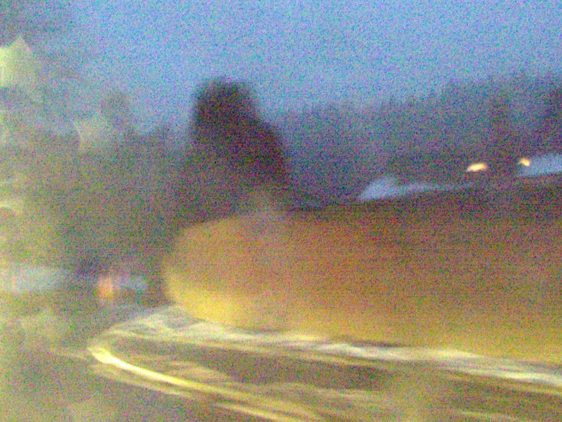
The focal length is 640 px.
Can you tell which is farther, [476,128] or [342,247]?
[342,247]

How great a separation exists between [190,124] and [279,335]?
12.7 meters

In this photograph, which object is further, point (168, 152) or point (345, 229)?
point (168, 152)

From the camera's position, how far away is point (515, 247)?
6.75 metres

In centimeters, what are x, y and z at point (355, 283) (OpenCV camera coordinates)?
(98, 92, 831)

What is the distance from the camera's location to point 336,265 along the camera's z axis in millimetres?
8505

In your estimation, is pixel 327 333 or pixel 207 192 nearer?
pixel 327 333

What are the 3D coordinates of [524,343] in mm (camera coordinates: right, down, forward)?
(2590, 1368, 6654)

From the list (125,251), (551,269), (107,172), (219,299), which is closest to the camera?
(551,269)

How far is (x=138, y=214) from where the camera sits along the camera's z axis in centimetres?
6471

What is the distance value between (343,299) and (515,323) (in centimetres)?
241

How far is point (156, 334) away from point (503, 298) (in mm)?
6487

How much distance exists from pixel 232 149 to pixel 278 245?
32.6 feet

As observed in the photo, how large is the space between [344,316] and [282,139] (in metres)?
12.9

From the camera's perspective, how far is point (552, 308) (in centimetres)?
647

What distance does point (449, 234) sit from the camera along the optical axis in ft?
24.2

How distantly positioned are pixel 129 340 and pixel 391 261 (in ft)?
15.1

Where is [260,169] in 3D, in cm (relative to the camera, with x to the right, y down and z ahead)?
(-60, -119, 1949)

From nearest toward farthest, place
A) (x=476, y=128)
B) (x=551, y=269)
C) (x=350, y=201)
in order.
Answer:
1. (x=551, y=269)
2. (x=476, y=128)
3. (x=350, y=201)

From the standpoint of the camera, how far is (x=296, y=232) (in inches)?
358

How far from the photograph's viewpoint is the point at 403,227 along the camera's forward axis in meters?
7.76

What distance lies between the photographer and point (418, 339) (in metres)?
7.59

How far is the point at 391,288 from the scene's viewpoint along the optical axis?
7.93 m
